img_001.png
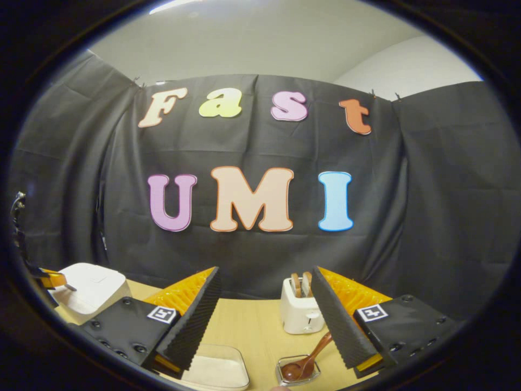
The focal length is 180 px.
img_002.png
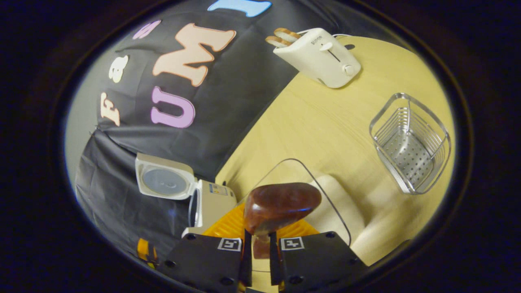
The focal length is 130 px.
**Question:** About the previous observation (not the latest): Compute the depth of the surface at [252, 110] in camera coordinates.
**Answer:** Approx. 83.4cm.

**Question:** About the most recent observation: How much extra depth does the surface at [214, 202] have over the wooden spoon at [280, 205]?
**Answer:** Approx. 28.3cm.

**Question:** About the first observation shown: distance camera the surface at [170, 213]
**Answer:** Approx. 80.2cm.

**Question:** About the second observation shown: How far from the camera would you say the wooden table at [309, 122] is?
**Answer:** Approx. 34.9cm.

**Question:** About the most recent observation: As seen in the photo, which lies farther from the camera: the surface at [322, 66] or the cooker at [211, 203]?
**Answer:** The cooker at [211, 203].

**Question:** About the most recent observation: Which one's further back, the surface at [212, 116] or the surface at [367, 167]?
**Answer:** The surface at [212, 116].

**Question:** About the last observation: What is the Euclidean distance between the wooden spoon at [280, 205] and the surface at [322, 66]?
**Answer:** Approx. 32.2cm.

